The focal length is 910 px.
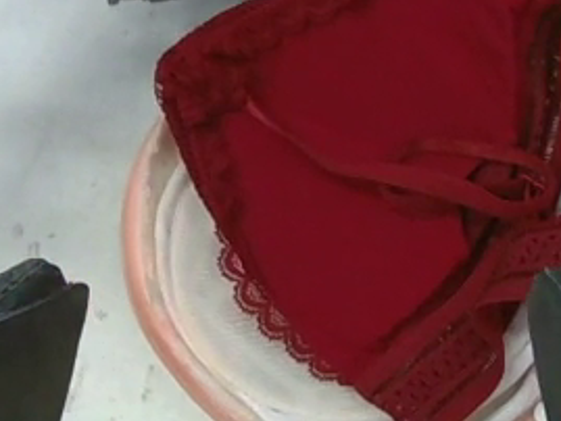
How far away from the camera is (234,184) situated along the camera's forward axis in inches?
12.51

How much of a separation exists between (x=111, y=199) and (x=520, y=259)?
0.195 m

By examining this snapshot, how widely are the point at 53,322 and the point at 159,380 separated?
0.218 metres

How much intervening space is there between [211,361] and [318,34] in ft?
0.388

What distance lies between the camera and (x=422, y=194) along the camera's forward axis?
290 millimetres

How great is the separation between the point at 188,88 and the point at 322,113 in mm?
49

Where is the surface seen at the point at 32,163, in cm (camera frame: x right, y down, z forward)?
(-11.5, -2.2, 42.5)

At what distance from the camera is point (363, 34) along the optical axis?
31.1 centimetres

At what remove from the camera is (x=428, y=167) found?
298mm

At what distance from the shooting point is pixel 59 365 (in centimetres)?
14.5

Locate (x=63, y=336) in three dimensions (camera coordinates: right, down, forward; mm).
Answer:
(-34, 20, 147)

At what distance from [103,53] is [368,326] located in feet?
0.692

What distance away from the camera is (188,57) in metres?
0.322

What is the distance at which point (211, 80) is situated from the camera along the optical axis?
0.323 meters

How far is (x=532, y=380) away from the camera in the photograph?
275mm

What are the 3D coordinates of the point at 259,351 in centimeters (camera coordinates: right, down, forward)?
(-0.7, 4.7, 31.0)

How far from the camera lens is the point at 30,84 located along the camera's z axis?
445mm
